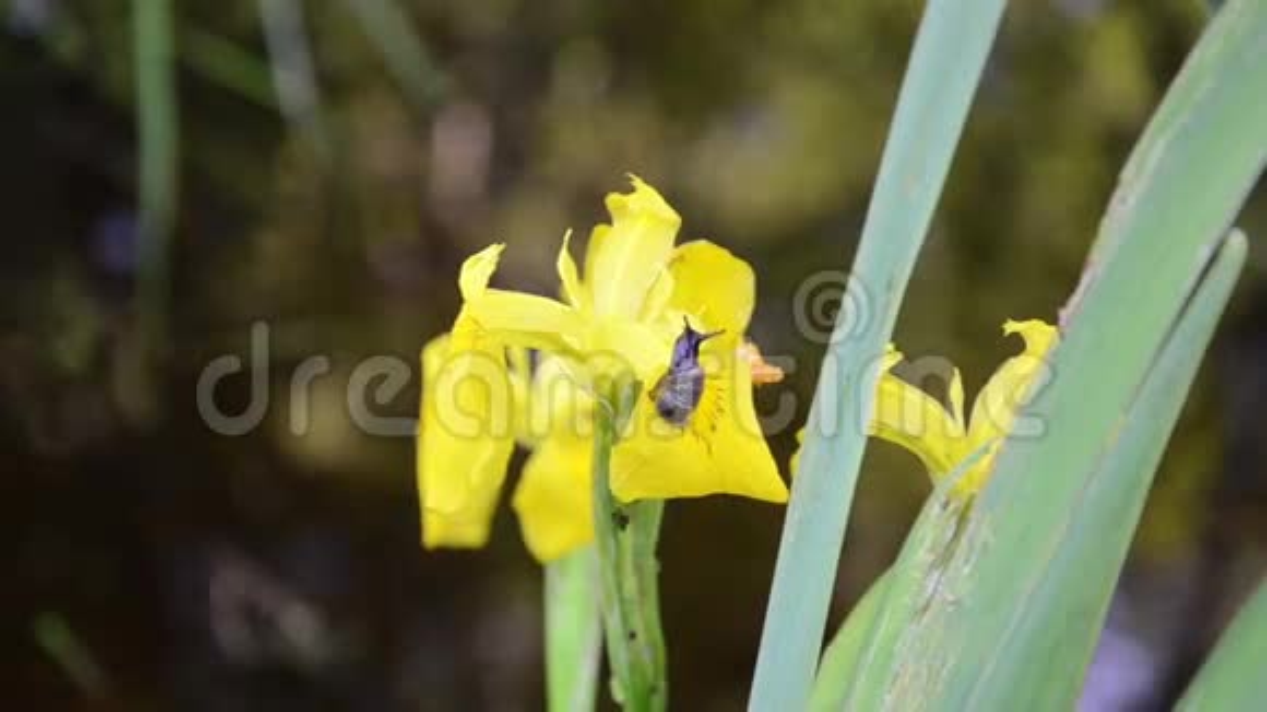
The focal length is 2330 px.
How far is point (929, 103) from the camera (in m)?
0.31
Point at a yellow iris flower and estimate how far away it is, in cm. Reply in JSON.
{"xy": [571, 368], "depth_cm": 41.1}
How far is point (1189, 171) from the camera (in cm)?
31.1
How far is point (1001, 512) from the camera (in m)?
0.33
